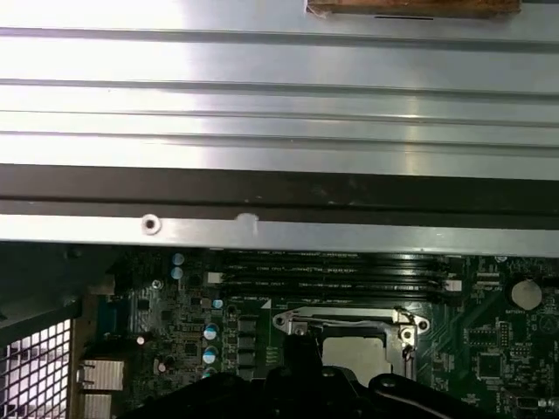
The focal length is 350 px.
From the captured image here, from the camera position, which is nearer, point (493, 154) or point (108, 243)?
point (108, 243)

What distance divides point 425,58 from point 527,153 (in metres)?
0.108

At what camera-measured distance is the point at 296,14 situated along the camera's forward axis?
0.260 m

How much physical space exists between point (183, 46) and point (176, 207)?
0.220m

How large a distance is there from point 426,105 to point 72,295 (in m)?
0.262

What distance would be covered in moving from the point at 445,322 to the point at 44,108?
323mm

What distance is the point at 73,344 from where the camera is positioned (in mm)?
193

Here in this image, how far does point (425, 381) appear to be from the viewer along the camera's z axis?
227 mm

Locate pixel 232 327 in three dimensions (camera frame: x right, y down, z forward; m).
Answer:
(-0.030, 0.075, 0.227)

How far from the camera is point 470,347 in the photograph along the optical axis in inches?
8.98

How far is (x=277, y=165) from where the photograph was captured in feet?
0.868

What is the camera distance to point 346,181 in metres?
0.081

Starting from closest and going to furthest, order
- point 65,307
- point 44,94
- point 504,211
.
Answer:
point 504,211, point 65,307, point 44,94

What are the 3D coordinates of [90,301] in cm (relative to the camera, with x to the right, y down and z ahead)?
(-11.3, 5.3, 20.7)

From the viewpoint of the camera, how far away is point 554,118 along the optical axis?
0.263 m

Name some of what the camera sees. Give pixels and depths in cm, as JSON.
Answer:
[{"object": "case wall", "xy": [280, 192], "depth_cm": 8.1}]

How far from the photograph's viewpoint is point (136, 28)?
0.845 ft

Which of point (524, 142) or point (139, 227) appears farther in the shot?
point (524, 142)
